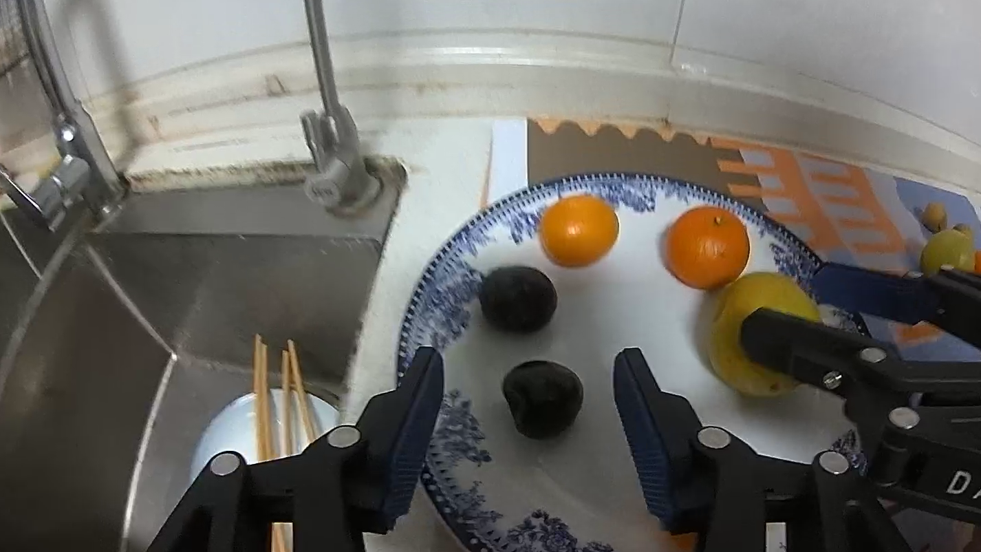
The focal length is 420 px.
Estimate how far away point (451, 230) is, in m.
0.213
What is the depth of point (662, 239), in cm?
20.6
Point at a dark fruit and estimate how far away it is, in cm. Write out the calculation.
Position in the image: (542, 392)
Edges: (510, 410), (581, 383)
Apparent size = sqrt((581 - 510)**2 + (410 - 383)**2) = 76 px
Actual size ~ 2.5 cm
Depth = focal length * actual size / apparent size = 420 * 2.5 / 76 = 13.8 cm
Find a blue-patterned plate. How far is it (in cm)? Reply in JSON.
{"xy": [554, 514], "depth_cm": 11.5}
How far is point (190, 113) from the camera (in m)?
0.271
